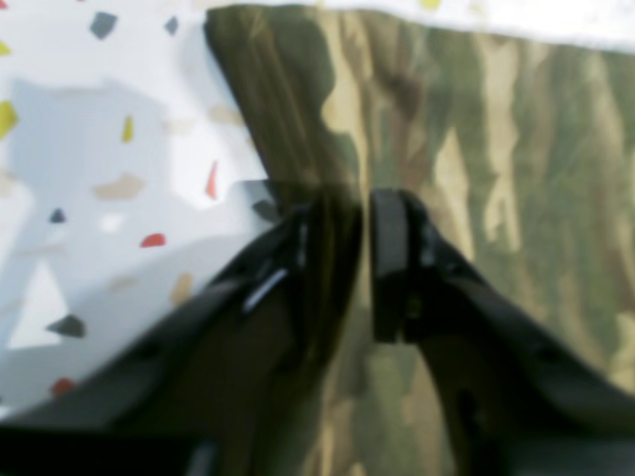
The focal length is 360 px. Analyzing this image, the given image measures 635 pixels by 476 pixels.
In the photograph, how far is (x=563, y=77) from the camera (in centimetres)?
15.3

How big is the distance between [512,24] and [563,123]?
51 millimetres

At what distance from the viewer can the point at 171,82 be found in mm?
128

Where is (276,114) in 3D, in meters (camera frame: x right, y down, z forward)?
(-0.013, -0.040, 0.119)

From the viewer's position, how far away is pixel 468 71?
0.141m

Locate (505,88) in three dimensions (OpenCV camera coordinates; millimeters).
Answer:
(80, -64, 145)

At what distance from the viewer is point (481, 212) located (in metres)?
0.144

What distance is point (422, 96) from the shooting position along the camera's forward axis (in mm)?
137

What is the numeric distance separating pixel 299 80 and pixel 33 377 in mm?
121

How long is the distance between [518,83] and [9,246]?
19.4 cm

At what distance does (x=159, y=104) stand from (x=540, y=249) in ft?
0.522

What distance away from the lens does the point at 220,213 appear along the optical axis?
0.127 meters

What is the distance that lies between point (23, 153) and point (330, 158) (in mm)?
94

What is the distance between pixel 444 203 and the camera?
0.140m

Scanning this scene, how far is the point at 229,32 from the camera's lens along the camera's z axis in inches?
4.88

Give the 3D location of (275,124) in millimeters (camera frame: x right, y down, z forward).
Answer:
(-13, -37, 120)

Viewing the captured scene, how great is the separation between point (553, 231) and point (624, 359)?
0.070 metres

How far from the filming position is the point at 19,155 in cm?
11.9
